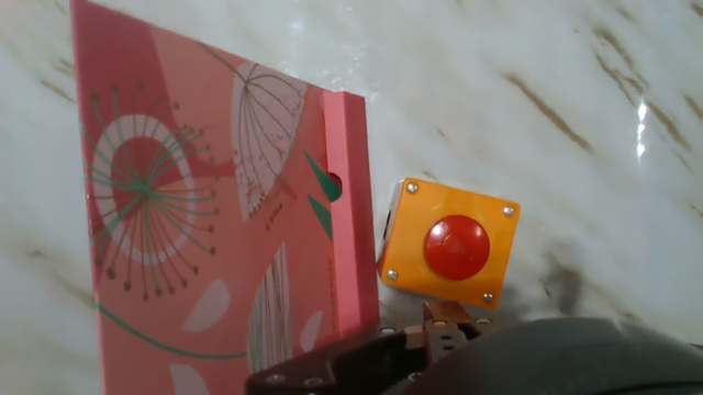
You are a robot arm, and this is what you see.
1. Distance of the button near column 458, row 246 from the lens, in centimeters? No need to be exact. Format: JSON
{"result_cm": 30}
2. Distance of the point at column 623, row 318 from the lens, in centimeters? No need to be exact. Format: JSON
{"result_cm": 39}
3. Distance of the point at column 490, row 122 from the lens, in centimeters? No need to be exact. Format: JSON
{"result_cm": 39}
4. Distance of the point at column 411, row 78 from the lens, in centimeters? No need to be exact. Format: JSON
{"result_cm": 38}
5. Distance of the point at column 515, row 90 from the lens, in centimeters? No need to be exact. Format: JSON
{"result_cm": 39}
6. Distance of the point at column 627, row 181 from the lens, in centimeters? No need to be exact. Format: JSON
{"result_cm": 39}
